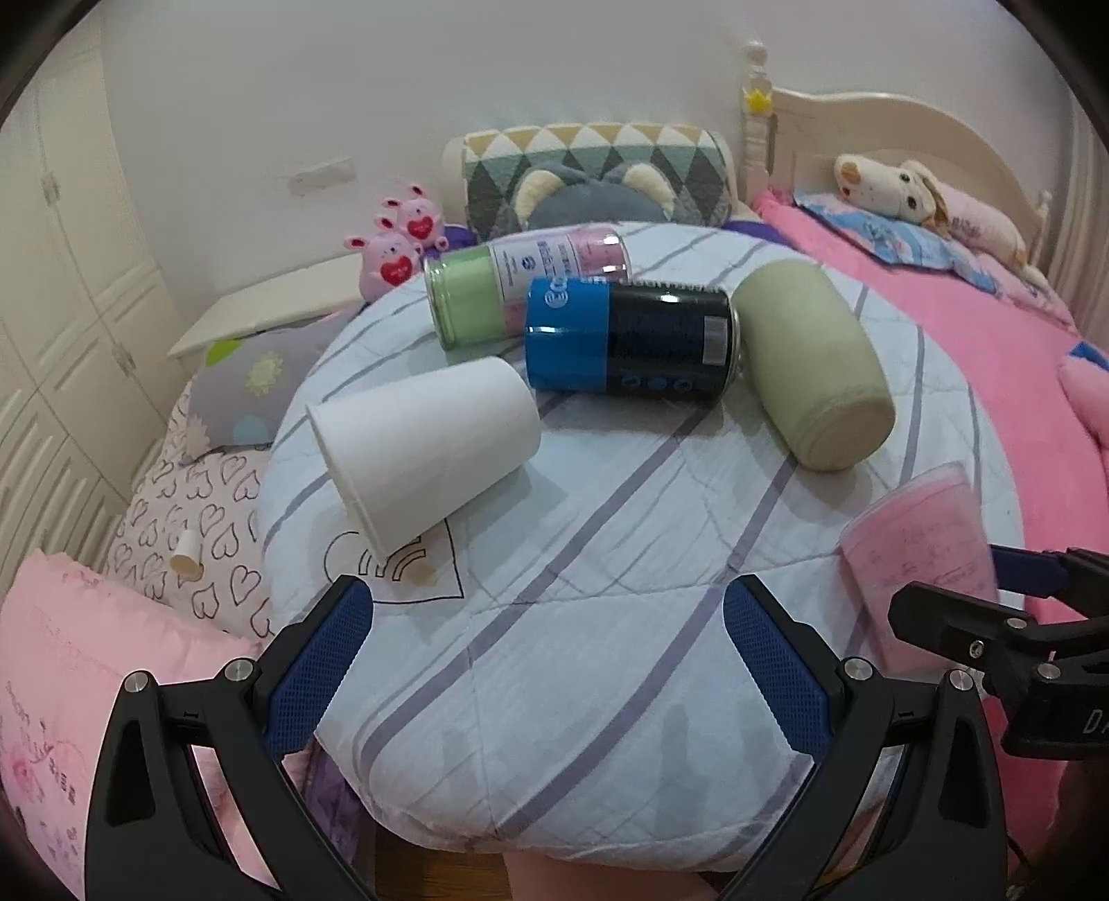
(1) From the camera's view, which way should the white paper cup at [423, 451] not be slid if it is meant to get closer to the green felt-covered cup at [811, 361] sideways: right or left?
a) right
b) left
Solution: b
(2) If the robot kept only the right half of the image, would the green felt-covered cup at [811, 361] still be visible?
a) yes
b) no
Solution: a
